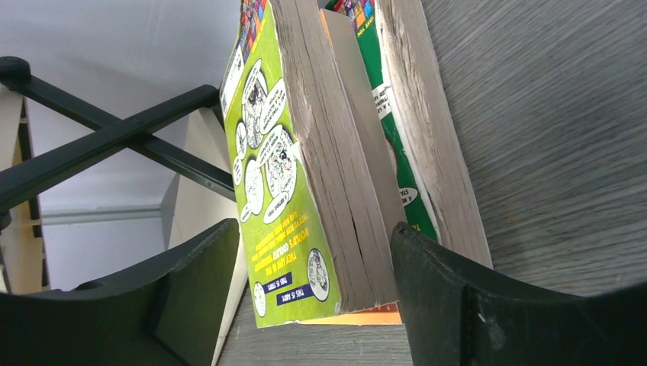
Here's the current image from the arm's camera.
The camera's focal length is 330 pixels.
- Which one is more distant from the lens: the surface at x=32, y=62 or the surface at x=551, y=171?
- The surface at x=32, y=62
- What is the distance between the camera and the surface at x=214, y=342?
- 11.9 cm
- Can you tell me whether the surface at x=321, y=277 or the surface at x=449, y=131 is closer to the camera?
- The surface at x=321, y=277
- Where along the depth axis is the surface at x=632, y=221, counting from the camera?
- 11.8 cm
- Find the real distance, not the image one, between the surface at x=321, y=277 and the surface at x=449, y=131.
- 10.0 cm
